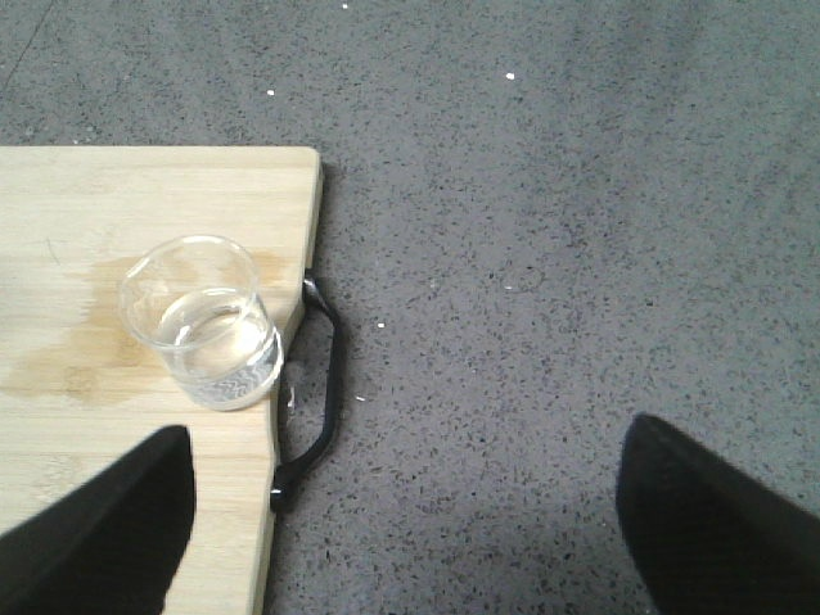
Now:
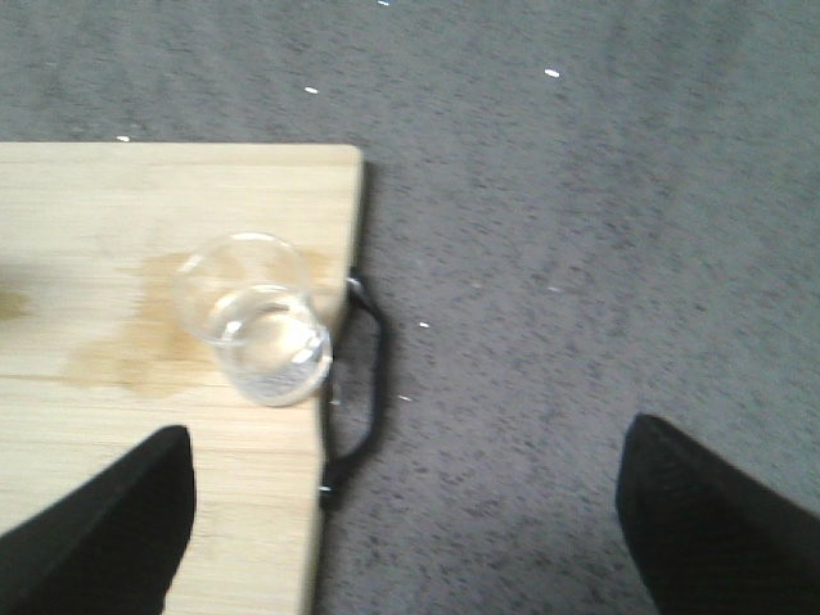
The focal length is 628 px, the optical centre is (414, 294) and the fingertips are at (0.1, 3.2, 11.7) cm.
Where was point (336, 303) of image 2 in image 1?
[290, 305]
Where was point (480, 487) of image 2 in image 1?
[433, 484]
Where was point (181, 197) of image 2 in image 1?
[134, 200]
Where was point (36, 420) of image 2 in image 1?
out of view
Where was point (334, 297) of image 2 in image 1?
[289, 299]
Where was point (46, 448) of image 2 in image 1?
out of view
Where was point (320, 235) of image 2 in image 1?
[276, 237]
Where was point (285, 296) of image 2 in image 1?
[238, 299]
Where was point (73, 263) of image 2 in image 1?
[20, 270]
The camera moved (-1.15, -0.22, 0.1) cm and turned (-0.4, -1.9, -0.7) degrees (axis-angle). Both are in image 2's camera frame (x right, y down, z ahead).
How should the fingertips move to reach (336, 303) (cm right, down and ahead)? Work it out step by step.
In image 1: (290, 305)
Lens distortion: small
Without the rotation = (290, 305) rotated by (0.4, 1.9, 0.7) degrees = (311, 299)
Disparity in x = 311 - 336 = -25 px
Pixels from centre = 311 - 414 = -103 px
Depth = (focal length × move right - pixels from centre × move ahead) / disparity = (628 × (-1.15) - (-103) × 0.1) / (-25) = (-722.2 - (-10.3)) / (-25) = -711.9 / (-25) = 28.5 cm
Right of the camera = (x - centre x) × depth / focal length = (336 - 414) × 28.5 / 628 = -3.5 cm
Down from the camera = (y - centre y) × depth / focal length = (303 - 294) × 28.5 / 628 = 0.4 cm
From the fingertips = (right, down, depth) - fingertips = (-3.5, 0.4, 28.5) - (0.1, 3.2, 11.7) = (-3.6, -2.8, 16.8) cm
If I closed now, would that point be between the fingertips? no
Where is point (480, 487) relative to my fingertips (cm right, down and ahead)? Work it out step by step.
In image 1: (433, 484)
Lens distortion: small
Without the rotation = (433, 484) rotated by (0.4, 1.9, 0.7) degrees = (452, 480)
Disparity in x = 452 - 480 = -28 px
Pixels from centre = 452 - 414 = 38 px
Depth = (focal length × move right - pixels from centre × move ahead) / disparity = (628 × (-1.15) - 38 × 0.1) / (-28) = (-722.2 - 3.8) / (-28) = -726 / (-28) = 25.9 cm
Right of the camera = (x - centre x) × depth / focal length = (480 - 414) × 25.9 / 628 = 2.7 cm
Down from the camera = (y - centre y) × depth / focal length = (487 - 294) × 25.9 / 628 = 8.0 cm
From the fingertips = (right, down, depth) - fingertips = (2.7, 8.0, 25.9) - (0.1, 3.2, 11.7) = (2.6, 4.8, 14.2) cm
If I closed now, would that point be between the fingertips? no
